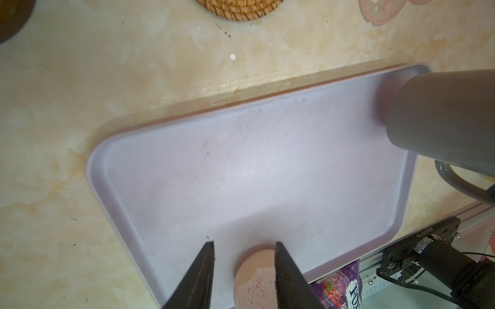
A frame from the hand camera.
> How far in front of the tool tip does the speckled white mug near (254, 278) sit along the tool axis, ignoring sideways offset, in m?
Approx. 0.052 m.
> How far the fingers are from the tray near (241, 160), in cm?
Approx. 9.9 cm.
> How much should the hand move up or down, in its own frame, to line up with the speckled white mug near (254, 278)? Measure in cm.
Down: 11.9 cm.
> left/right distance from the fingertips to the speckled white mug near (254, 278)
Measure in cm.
Right: 1.4 cm.
